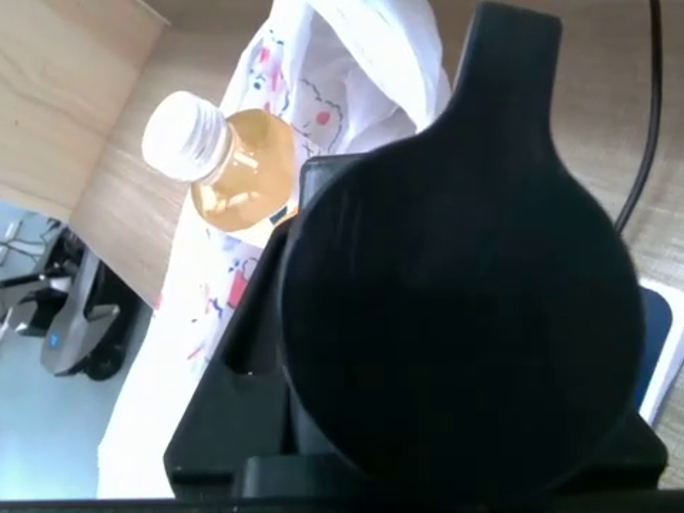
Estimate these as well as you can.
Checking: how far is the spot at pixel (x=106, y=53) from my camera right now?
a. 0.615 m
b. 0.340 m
a.
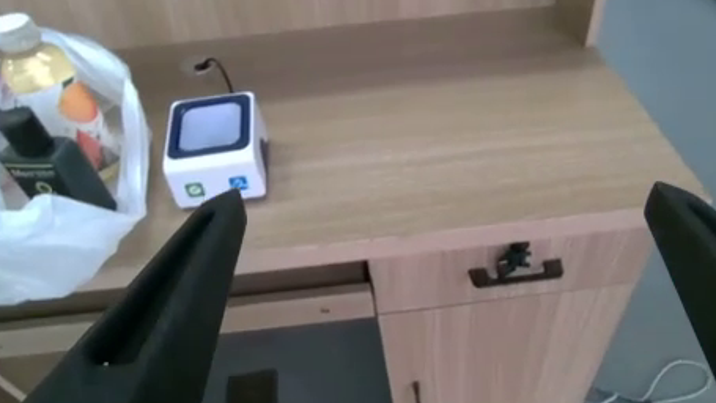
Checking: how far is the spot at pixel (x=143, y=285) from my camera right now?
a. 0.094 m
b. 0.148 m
a.
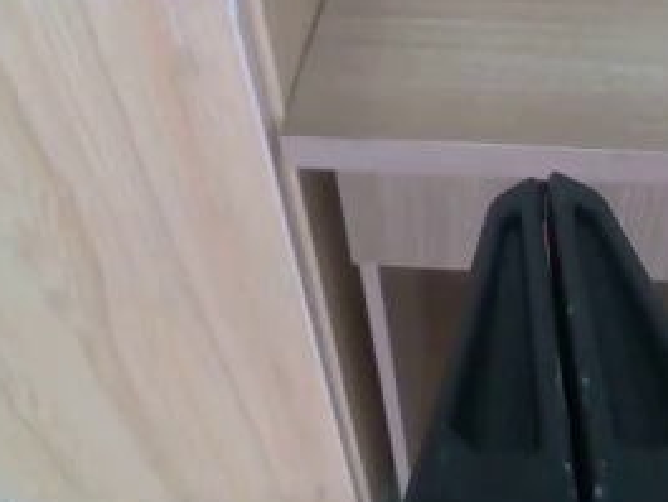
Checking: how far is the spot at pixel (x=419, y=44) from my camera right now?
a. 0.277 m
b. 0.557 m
b.
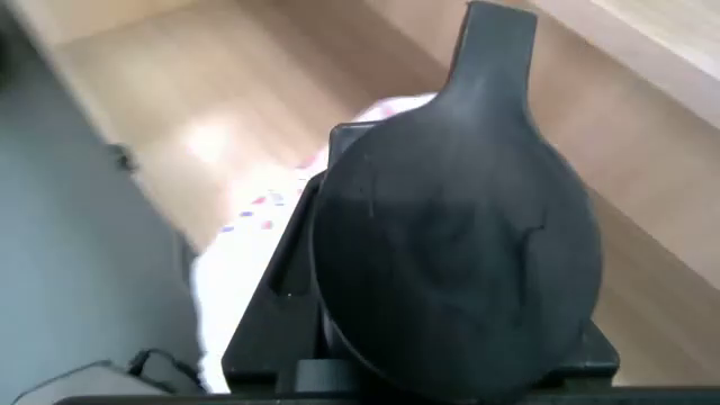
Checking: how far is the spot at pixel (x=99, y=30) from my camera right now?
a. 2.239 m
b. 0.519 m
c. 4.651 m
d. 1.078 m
b.
